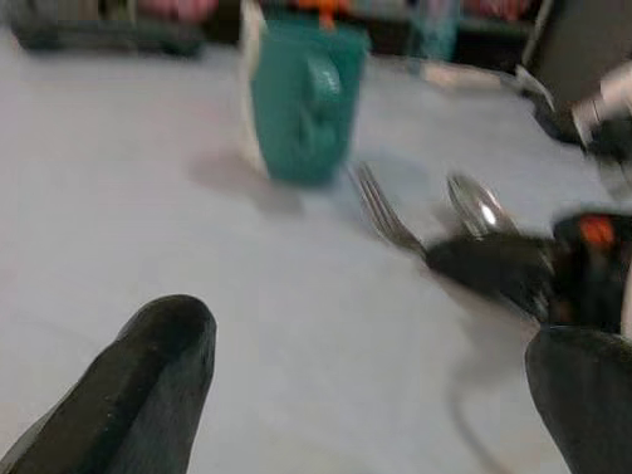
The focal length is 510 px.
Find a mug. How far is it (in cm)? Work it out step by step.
Location: (305, 94)
Edge pixels: (247, 89), (355, 110)
Size in pixels = sqrt((355 - 247)^2 + (110 - 89)^2) = 110 px
Physical size: about 7.0 cm
Distance from the camera = focal length * physical size / size in pixels = 510 * 7.0 / 110 = 32.5 cm
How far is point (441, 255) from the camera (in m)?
0.29
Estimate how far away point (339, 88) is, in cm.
30.7
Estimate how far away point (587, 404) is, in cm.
8.3
